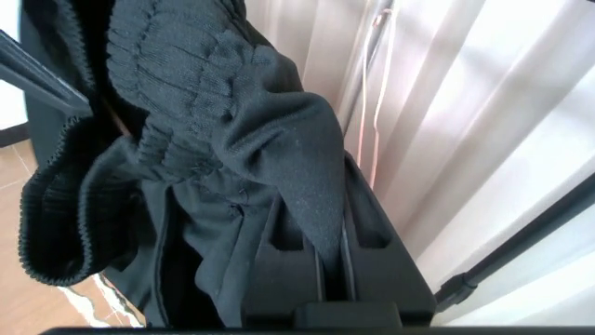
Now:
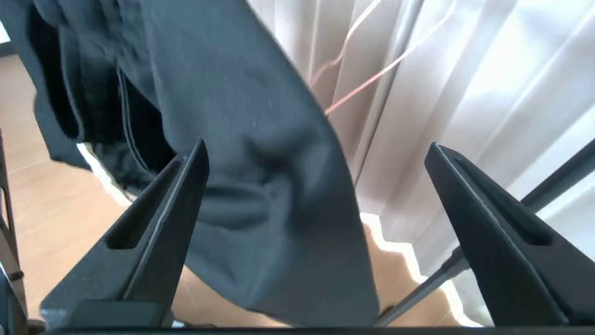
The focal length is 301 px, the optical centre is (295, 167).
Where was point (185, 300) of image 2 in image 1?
out of view
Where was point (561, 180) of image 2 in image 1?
[550, 217]
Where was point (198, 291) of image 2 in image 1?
out of view
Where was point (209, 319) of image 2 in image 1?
out of view
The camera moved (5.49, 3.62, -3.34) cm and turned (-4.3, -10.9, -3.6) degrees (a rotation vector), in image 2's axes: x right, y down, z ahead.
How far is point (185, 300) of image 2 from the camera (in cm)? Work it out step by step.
Match in image 1: out of view, so can't triangulate
Depth by eye ≈ 116.2 cm
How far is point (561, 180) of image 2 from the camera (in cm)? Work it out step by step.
Match in image 1: (550, 217)
Lens distortion: small
Corrected for the turn = (550, 217) rotated by (4.3, 10.9, 3.6) degrees = (660, 223)
Shift in x = 660 − 561 = 99 px
Pixels from centre = 660 − 295 = 365 px
Depth = (focal length × move right − pixels from centre × move ahead) ÷ shift = (301 × 5.49 − 365 × (-3.34)) ÷ 99 = (1652.49 − (-1219.1)) ÷ 99 = 2871.59 ÷ 99 = 29.0 cm
